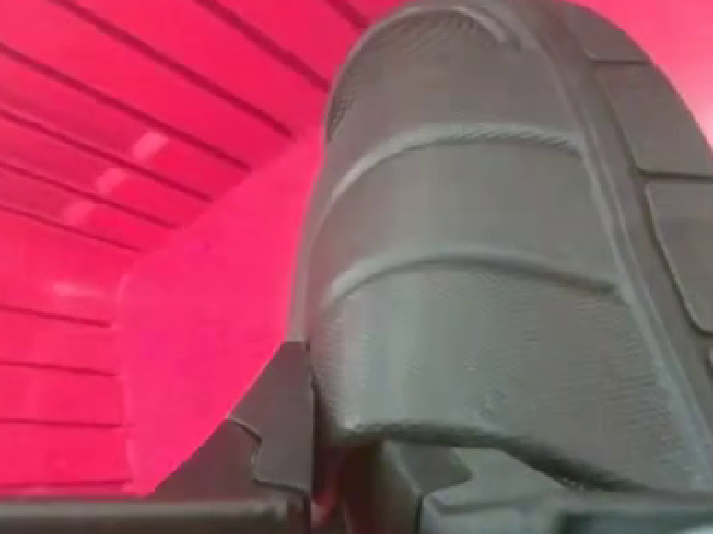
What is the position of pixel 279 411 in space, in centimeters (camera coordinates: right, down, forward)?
(-1.0, 1.9, 7.7)

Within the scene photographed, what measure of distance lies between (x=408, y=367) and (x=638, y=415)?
0.028 m

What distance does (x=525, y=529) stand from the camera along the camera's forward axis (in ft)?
0.133

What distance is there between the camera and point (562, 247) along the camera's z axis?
90 mm

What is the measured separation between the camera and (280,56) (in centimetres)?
26.4

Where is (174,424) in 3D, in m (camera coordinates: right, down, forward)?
(-0.100, 0.086, 0.317)

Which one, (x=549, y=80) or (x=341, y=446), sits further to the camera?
(x=549, y=80)

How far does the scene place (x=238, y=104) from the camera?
0.282 meters

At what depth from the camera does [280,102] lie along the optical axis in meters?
0.288

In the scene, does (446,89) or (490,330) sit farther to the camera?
(446,89)

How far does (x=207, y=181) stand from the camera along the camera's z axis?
1.059ft

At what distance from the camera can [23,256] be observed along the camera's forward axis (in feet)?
1.034

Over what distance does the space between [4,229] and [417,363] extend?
29.7 centimetres

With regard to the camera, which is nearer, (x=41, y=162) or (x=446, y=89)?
(x=446, y=89)

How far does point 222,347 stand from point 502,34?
23.2cm

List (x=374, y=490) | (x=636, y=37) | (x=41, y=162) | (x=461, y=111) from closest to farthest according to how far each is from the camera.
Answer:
(x=374, y=490) < (x=461, y=111) < (x=636, y=37) < (x=41, y=162)

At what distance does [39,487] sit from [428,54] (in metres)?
0.283

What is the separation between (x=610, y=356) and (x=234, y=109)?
237mm

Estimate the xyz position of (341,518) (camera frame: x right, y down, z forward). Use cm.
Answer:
(-0.2, 3.9, 9.3)

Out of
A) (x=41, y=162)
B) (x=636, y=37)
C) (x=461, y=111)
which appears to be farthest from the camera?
(x=41, y=162)

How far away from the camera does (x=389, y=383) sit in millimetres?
80

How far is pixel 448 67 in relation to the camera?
113mm

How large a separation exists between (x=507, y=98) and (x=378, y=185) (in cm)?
2.7
